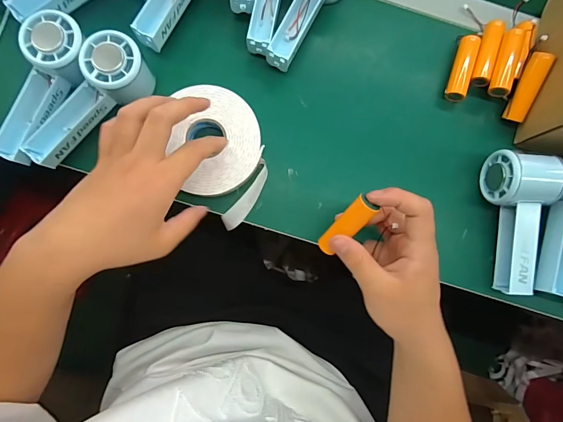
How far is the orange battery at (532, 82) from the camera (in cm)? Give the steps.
Edge pixels: (546, 52), (511, 121)
True size ~ 8.4 cm
Size in the image = sqrt((546 - 511)**2 + (121 - 52)**2) = 77 px
Focal length ~ 340 px
Distance from the camera = focal length * true size / size in the image = 340 * 8.4 / 77 = 37.1 cm
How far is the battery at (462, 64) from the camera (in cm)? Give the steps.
Edge pixels: (472, 35), (453, 101)
True size ~ 8.0 cm
Size in the image = sqrt((472 - 453)**2 + (101 - 35)**2) = 69 px
Distance from the camera = focal length * true size / size in the image = 340 * 8.0 / 69 = 39.4 cm
